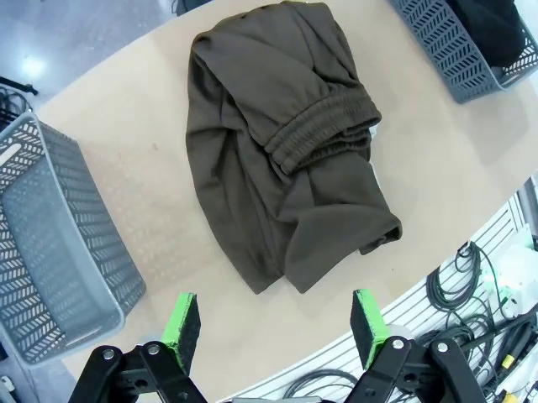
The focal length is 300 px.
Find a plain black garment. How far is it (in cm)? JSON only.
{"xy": [282, 112], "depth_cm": 34.9}
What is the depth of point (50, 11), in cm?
120.9
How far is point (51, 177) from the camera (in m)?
0.41
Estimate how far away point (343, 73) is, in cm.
37.4
